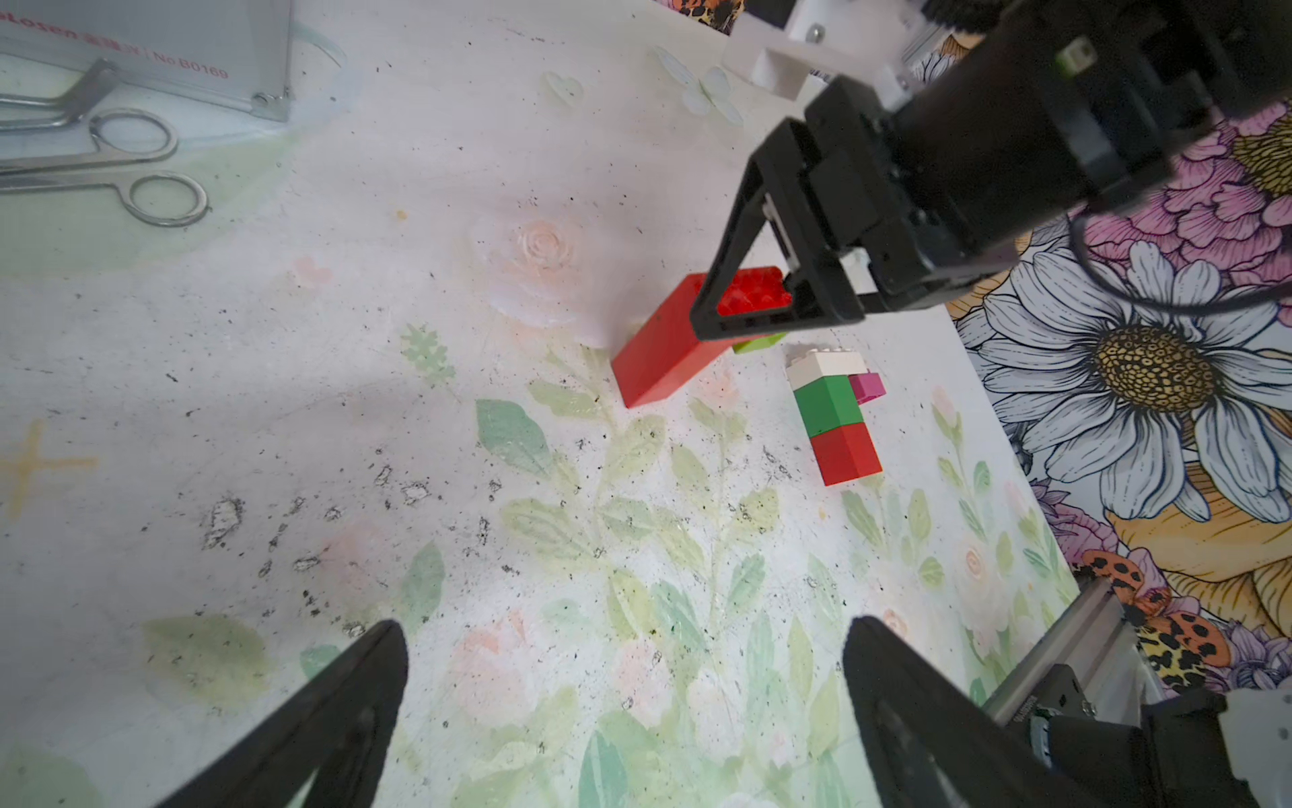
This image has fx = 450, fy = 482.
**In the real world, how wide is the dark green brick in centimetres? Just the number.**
4.3

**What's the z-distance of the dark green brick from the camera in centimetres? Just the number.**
36.0

